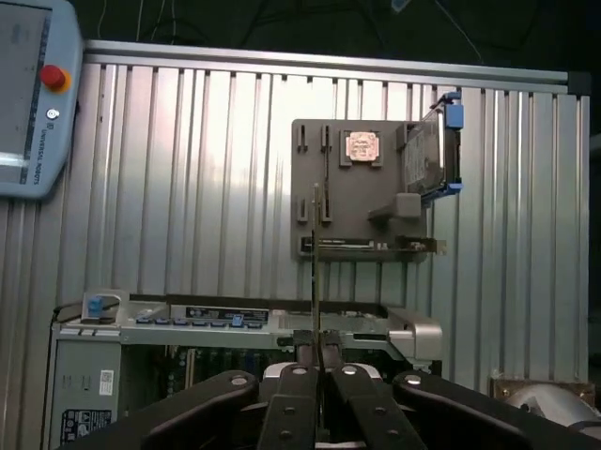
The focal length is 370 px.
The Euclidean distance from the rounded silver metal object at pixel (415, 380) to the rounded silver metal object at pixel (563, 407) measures 58 centimeters.
